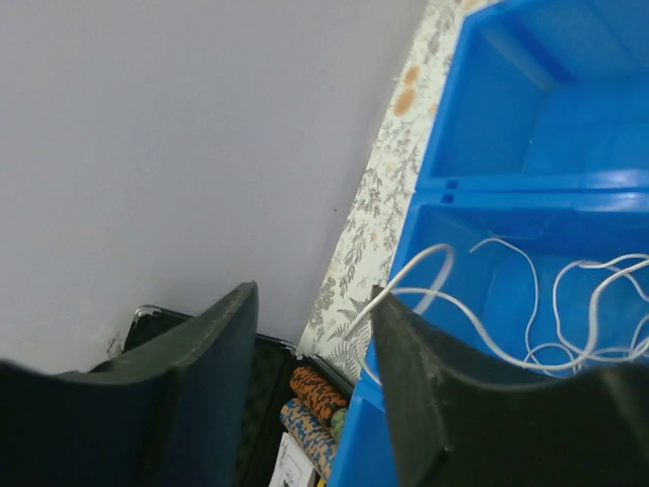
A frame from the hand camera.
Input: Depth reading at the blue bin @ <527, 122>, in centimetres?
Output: Approximately 35.6 cm.
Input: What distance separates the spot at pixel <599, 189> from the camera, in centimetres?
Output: Approximately 20.0 cm.
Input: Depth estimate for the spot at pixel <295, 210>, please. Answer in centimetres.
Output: Approximately 56.7 cm.
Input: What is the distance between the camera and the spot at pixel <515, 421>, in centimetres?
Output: Approximately 4.8 cm.
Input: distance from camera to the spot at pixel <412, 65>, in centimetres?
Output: Approximately 55.6 cm.
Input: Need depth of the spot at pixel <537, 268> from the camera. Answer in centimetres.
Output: Approximately 32.5 cm.
